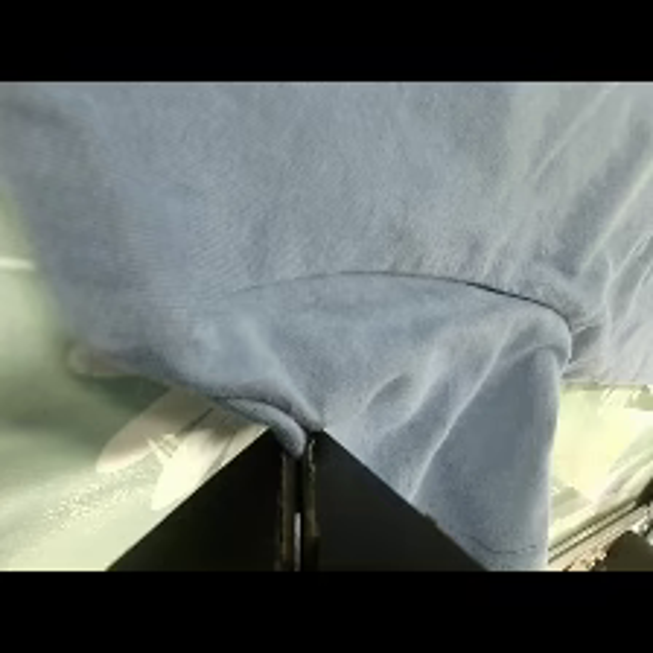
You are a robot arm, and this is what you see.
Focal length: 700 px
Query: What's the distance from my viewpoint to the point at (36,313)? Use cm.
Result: approx. 10.6 cm
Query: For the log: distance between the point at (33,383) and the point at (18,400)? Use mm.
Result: approx. 4 mm
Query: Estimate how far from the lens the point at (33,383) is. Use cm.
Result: approx. 11.3 cm
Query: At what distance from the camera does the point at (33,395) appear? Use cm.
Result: approx. 11.4 cm
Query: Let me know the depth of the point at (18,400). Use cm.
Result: approx. 11.3 cm
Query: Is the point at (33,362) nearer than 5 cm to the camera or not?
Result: no
